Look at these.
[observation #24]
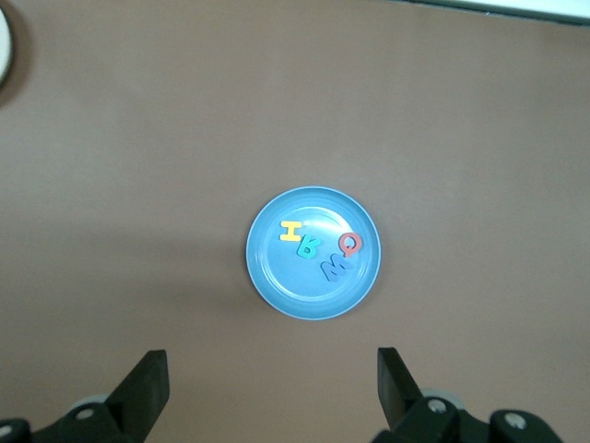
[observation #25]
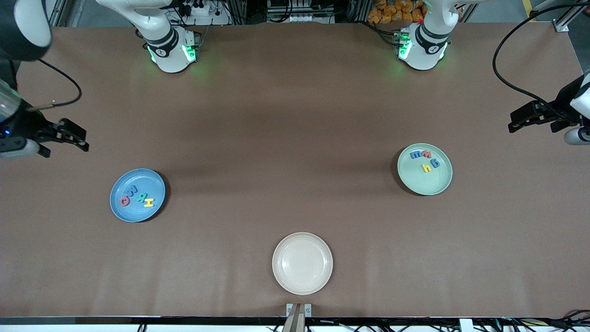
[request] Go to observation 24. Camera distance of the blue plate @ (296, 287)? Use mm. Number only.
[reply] 541
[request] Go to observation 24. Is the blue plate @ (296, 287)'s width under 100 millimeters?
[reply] No
